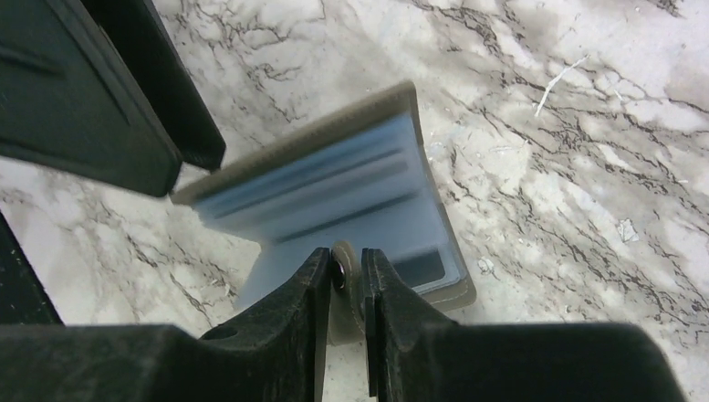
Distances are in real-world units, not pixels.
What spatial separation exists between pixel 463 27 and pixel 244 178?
6.18 inches

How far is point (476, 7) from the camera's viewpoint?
22.6cm

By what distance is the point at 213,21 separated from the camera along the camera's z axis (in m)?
0.267

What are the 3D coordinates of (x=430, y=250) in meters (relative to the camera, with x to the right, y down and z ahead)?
(0.029, 0.019, 0.153)

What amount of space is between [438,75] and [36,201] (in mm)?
278

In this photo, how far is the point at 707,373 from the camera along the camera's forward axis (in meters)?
0.166

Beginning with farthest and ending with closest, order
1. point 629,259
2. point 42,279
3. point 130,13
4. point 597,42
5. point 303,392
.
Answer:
point 42,279 > point 597,42 > point 629,259 > point 130,13 > point 303,392

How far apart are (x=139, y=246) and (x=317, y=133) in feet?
0.538

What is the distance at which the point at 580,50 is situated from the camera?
0.679ft

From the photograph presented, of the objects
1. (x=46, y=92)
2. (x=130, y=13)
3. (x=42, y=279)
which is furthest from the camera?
(x=42, y=279)

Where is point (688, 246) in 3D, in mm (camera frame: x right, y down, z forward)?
(155, 21, 177)

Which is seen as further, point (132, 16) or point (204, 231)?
point (204, 231)

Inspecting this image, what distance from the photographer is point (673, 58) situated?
19.5 cm

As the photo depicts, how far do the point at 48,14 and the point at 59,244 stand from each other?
21.9cm

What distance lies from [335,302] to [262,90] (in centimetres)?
15.4

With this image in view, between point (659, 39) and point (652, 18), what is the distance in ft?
0.041

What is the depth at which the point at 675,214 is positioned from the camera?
181mm

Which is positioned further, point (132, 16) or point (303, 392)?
point (132, 16)

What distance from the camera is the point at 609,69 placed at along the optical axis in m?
0.201

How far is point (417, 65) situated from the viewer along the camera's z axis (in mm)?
227

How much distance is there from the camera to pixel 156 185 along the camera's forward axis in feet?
0.349

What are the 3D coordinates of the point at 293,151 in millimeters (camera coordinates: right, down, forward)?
(-23, -18, 149)
